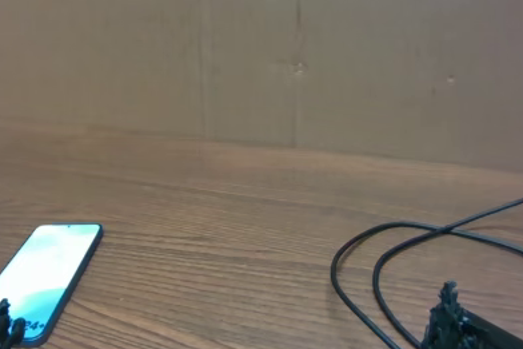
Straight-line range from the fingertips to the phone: 35.1 cm.
